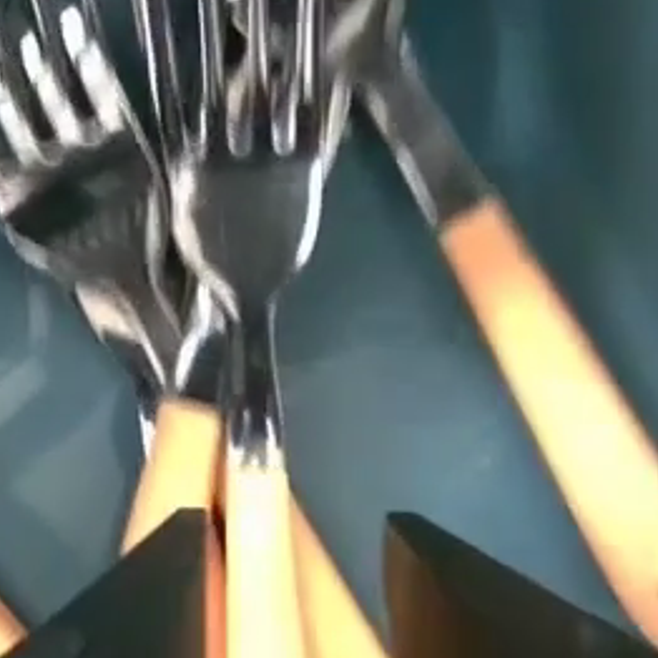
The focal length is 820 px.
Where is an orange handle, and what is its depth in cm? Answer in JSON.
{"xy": [636, 521], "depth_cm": 14.4}
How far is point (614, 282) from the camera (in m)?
0.143
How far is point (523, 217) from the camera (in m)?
0.138
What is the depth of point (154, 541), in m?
0.093
